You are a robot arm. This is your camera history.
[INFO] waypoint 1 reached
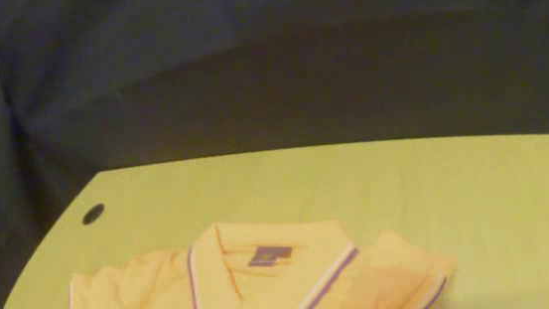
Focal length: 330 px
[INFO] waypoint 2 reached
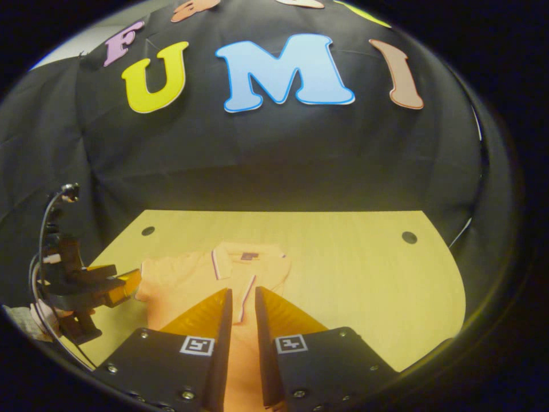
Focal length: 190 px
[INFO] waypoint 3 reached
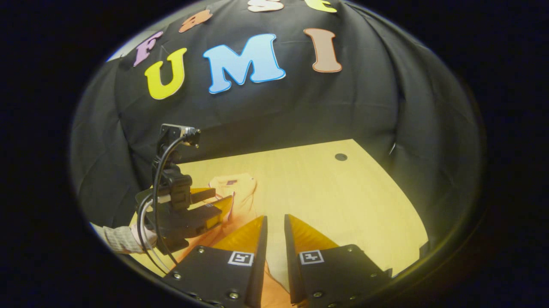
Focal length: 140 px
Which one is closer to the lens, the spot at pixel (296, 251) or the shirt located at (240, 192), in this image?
the spot at pixel (296, 251)
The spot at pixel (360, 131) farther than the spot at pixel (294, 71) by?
15.5 cm
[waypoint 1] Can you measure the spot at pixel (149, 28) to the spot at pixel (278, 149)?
32.2 cm
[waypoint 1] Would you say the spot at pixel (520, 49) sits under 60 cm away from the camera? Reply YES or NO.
YES
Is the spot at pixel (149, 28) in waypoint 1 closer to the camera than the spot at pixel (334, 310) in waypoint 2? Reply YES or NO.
NO
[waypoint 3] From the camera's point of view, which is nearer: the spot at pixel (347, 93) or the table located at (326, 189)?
the table located at (326, 189)
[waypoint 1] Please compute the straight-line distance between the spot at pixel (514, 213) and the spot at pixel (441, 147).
16.3 cm
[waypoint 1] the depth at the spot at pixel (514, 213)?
24.2 cm
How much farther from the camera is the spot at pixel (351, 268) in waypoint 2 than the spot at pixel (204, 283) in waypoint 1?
8.2 cm
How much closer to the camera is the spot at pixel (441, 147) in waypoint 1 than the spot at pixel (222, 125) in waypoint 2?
9.7 cm
